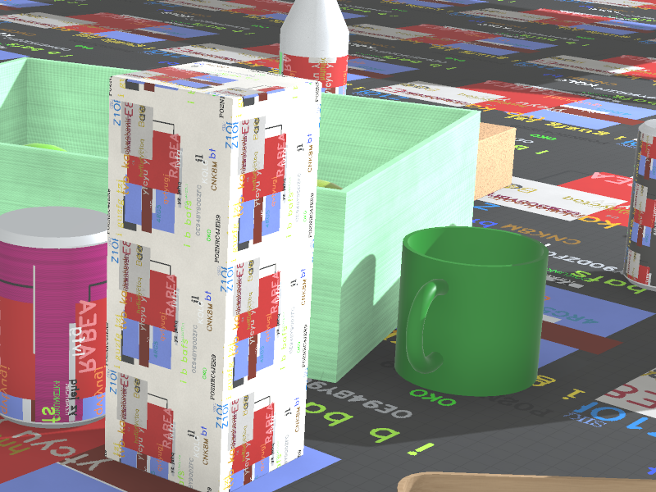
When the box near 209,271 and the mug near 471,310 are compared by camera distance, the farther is the mug.
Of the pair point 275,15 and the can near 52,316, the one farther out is point 275,15.
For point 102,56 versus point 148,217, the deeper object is point 102,56.
